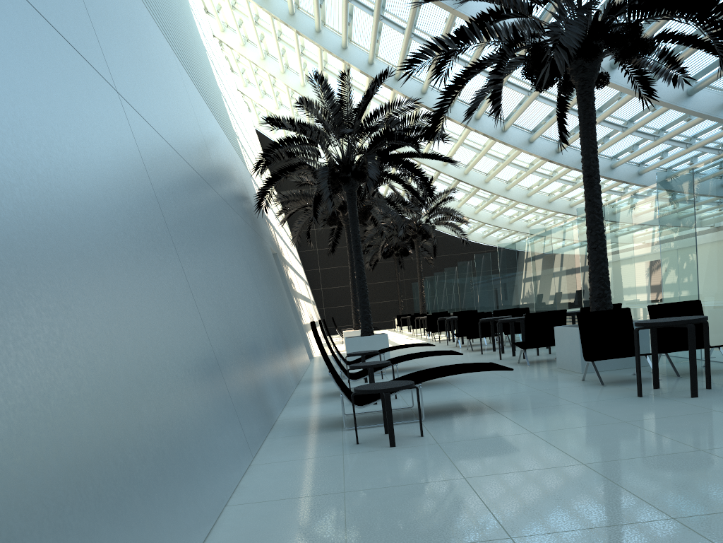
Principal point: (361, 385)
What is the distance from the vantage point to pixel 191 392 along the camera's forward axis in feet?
14.0

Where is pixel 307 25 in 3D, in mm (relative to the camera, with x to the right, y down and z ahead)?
(-1708, -11404, 19466)

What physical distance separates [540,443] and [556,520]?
5.73 ft

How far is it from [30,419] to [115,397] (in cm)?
79

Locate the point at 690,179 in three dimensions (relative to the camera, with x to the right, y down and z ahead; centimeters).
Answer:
(450, -283, 843)

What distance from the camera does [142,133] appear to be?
5535mm

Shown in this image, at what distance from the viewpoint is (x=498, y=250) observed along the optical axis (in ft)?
55.4

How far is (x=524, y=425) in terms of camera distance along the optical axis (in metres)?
5.64

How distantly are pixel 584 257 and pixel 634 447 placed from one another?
25.2 ft

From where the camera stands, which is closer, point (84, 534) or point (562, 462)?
point (84, 534)

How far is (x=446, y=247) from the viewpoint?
38941 mm

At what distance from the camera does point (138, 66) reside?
6446 millimetres

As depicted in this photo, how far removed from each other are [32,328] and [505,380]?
7.36 meters

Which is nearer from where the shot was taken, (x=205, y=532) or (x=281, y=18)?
(x=205, y=532)

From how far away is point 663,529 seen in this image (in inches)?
116

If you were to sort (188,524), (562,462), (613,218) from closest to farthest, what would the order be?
(188,524)
(562,462)
(613,218)

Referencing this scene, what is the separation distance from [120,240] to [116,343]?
97 centimetres

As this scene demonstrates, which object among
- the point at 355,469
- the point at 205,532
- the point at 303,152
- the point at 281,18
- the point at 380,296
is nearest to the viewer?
the point at 205,532

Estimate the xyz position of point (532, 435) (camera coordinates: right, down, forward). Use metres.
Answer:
(1.44, 0.42, 5.21)

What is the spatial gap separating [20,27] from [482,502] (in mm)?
3711

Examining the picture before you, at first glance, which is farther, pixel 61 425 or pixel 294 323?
pixel 294 323

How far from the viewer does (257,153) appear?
93.8 feet

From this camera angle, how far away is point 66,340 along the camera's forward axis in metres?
2.63
